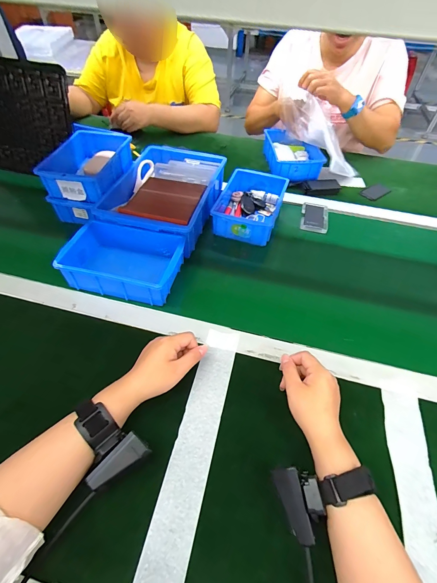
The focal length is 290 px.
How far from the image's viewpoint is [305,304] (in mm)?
592

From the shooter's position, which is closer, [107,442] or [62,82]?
[107,442]

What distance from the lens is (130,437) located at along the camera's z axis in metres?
0.338

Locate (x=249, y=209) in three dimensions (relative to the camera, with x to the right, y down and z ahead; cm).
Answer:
(7.3, -19.3, 67.8)

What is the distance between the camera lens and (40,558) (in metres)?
0.297

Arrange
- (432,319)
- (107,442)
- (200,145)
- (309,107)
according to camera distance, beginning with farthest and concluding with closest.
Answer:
(200,145), (309,107), (432,319), (107,442)

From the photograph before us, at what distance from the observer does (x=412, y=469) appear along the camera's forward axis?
14.24 inches

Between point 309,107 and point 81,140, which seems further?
point 309,107

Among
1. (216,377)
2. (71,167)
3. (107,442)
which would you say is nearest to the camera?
(107,442)

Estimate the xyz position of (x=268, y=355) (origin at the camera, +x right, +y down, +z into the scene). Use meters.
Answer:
(0.079, 0.101, 0.455)

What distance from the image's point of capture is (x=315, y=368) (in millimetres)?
373

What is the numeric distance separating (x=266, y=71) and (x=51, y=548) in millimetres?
1273

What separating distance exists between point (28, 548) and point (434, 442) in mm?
487

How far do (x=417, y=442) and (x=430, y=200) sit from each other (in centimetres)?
65.8

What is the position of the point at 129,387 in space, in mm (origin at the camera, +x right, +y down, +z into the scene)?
(-115, 123, 368)

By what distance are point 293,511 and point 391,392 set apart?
9.05 inches

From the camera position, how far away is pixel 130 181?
2.135 ft

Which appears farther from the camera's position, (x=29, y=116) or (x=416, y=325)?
(x=29, y=116)

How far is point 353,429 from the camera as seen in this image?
381 mm

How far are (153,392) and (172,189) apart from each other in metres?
0.443

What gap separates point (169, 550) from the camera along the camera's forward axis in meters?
0.311

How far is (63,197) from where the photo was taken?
0.579 m

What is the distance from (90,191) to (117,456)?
48.1 centimetres
